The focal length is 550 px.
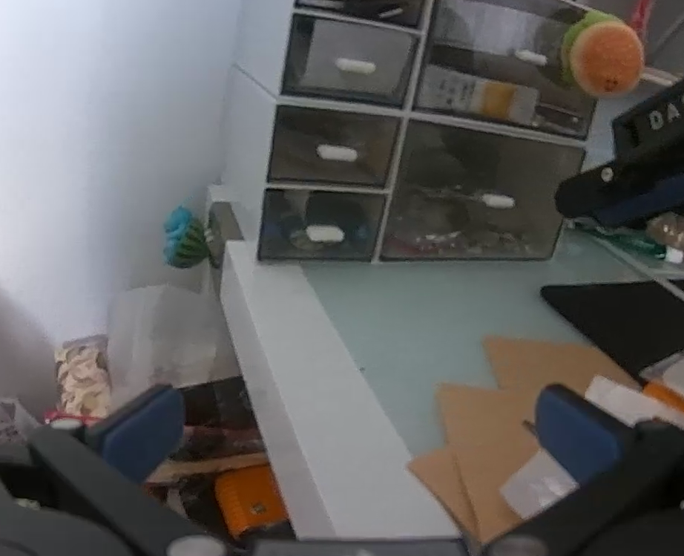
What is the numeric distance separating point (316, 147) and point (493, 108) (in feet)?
0.37

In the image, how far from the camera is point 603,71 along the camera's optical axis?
285 mm

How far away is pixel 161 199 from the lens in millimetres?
416

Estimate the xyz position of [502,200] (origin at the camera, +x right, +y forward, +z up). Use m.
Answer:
(0.102, 0.334, 0.049)

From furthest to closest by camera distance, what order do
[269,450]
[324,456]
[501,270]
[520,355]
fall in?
[501,270]
[520,355]
[269,450]
[324,456]

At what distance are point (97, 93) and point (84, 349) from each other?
0.21m

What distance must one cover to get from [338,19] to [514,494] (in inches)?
8.94

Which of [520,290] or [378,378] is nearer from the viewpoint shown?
[378,378]

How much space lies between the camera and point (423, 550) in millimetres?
59

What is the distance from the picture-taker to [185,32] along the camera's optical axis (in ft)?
1.19

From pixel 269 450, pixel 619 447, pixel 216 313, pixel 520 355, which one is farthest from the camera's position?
pixel 216 313

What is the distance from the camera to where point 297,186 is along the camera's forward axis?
288 mm

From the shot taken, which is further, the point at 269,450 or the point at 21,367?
the point at 21,367

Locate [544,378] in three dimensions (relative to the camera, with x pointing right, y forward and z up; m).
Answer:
(0.097, 0.247, -0.049)

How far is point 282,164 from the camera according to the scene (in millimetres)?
280

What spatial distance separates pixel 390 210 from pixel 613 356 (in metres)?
0.15

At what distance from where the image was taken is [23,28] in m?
0.32

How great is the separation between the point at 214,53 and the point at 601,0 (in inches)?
15.05

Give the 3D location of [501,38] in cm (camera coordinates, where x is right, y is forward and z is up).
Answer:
(9.3, 29.1, 14.1)

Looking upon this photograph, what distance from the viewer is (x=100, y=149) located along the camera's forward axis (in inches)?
15.12

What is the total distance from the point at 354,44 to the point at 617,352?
0.22 m

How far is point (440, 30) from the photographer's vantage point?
0.911 feet

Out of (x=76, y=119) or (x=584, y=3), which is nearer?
(x=76, y=119)
